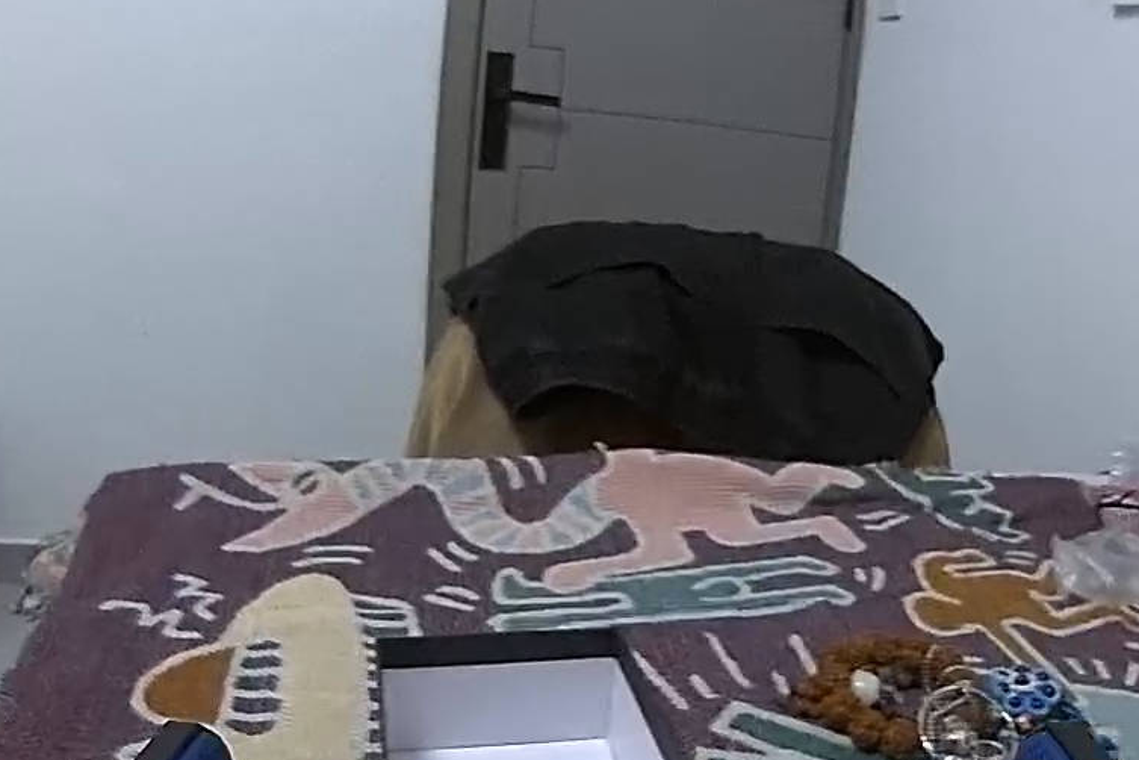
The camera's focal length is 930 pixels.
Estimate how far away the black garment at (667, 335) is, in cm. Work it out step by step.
Real size ≈ 47.8 cm
Opposite edges: (454, 312), (937, 366)
Apparent size = √((937 − 454)² + (366 − 312)²) = 486 px
Depth = focal length × real size ÷ apparent size = 930 × 47.8 ÷ 486 = 91.5 cm
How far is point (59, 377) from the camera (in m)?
1.637
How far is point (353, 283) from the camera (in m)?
1.758
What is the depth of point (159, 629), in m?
0.440
